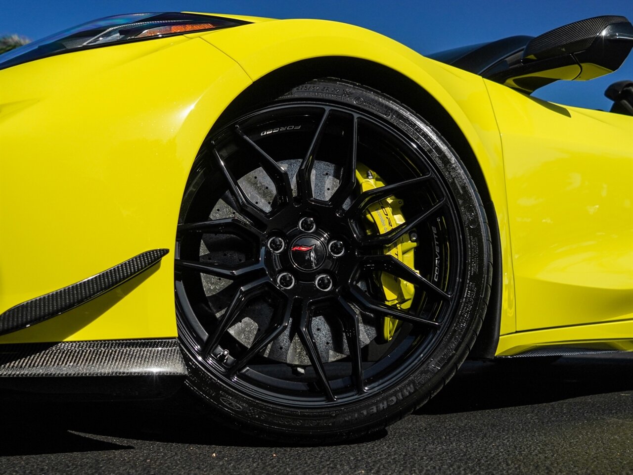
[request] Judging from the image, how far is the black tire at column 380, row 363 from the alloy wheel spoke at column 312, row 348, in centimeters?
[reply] Around 15.5 centimeters.
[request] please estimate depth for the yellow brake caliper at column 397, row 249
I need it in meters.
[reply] Around 1.825 meters.
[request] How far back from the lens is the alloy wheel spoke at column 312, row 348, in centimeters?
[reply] Around 171.2 centimeters.
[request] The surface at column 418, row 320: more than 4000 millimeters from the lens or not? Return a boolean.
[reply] False
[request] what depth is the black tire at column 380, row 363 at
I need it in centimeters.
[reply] Around 179.2 centimeters.
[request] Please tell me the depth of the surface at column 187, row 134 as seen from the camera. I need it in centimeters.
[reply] Around 156.9 centimeters.
